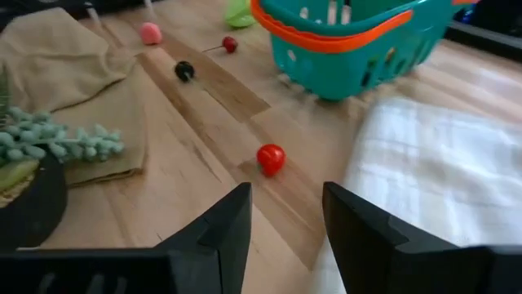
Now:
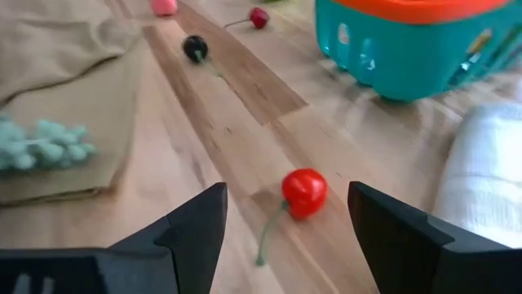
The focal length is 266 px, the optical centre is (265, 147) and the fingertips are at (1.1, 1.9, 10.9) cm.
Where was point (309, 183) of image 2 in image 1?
[273, 152]
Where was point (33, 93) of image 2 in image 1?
[61, 112]
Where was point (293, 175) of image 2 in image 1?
[262, 149]
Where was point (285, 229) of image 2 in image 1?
[261, 182]
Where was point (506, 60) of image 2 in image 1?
[396, 69]
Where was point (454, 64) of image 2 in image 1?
[360, 74]
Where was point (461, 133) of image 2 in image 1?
[367, 117]
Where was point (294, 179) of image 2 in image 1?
[263, 151]
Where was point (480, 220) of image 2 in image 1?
[375, 163]
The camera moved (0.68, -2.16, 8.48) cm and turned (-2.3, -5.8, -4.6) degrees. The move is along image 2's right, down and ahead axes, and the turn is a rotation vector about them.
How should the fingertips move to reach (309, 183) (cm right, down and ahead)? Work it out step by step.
Match in image 1: (273, 152)
Lens distortion: small
Without the rotation = (273, 152) rotated by (2.3, 5.8, 4.6) degrees = (300, 143)
Shift in y = 143 − 183 = -40 px
Pixels from centre = 143 − 147 = -4 px
Depth = (focal length × move down − pixels from centre × move ahead) / shift = (266 × (-2.16) − (-4) × 8.48) / (-40) = (-574.56 − (-33.92)) / (-40) = -540.64 / (-40) = 13.5 cm
Right of the camera = (x − centre x) × depth / focal length = (309 − 265) × 13.5 / 266 = 2.2 cm
Down from the camera = (y − centre y) × depth / focal length = (183 − 147) × 13.5 / 266 = 1.8 cm
Offset = (right, down, depth) − fingertips = (2.2, 1.8, 13.5) − (1.1, 1.9, 10.9) = (1.1, -0.1, 2.6) cm
Would the fingertips close on that exact spot? no
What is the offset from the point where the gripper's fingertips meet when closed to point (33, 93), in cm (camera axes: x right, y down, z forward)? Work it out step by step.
Match in image 1: (61, 112)
Lens distortion: small
Without the rotation = (61, 112) rotated by (2.3, 5.8, 4.6) degrees = (103, 90)
Shift in x = 103 − 33 = 70 px
Pixels from centre = 103 − 265 = -162 px
Depth = (focal length × move right − pixels from centre × move ahead) / shift = (266 × 0.68 − (-162) × 8.48) / 70 = (180.88 − (-1373.76)) / 70 = 1554.64 / 70 = 22.2 cm
Right of the camera ≈ -19.6 cm
Down from the camera ≈ -4.5 cm
Offset = (right, down, depth) − fingertips = (-19.6, -4.5, 22.2) − (1.1, 1.9, 10.9) = (-20.7, -6.4, 11.3) cm
Would the fingertips close on that exact spot? no
